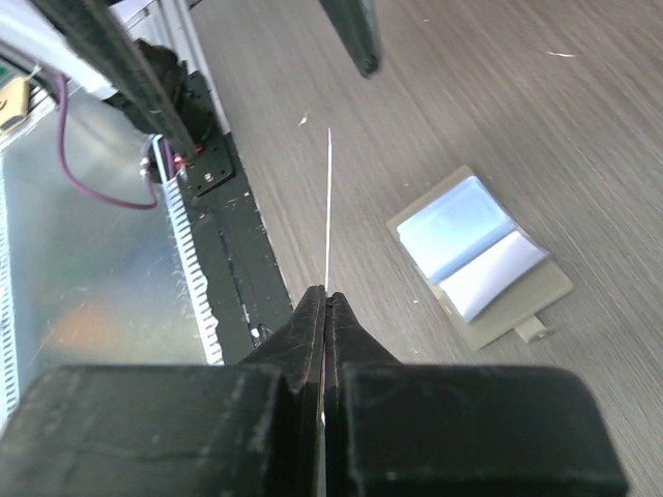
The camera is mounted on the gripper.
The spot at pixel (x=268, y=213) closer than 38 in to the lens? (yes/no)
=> Yes
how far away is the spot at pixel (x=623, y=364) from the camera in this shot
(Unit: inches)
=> Estimated at 13.0 in.
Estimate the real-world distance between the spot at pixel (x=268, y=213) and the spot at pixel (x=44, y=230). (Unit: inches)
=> I get 17.2 in.
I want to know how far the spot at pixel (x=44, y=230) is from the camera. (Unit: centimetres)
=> It's about 67.1 cm away.
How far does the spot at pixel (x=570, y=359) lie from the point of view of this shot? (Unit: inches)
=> 13.6 in or so.
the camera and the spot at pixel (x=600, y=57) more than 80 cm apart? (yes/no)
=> No
